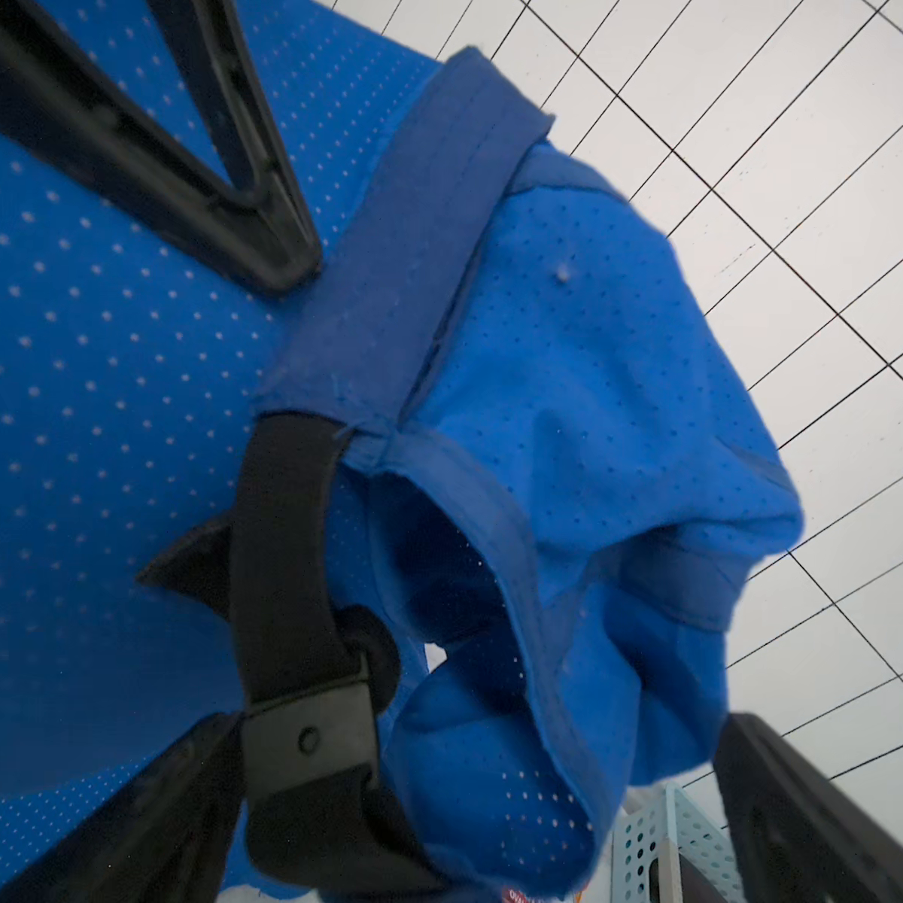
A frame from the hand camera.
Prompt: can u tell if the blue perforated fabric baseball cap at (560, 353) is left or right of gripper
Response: Right.

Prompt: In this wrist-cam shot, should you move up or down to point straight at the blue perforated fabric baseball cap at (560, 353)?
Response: Up.

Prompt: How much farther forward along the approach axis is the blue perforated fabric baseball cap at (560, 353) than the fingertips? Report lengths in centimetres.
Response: 3 centimetres.

